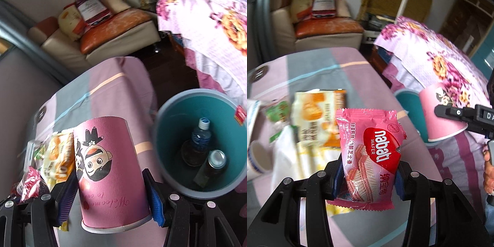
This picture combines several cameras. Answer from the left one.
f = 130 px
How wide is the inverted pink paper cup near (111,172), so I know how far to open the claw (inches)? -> 1.9 inches
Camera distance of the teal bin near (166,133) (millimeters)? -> 303 millimeters
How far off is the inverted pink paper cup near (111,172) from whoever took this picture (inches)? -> 3.4 inches
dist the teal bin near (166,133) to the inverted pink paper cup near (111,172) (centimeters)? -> 25.8 centimeters
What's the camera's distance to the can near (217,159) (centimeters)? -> 25.5 centimeters
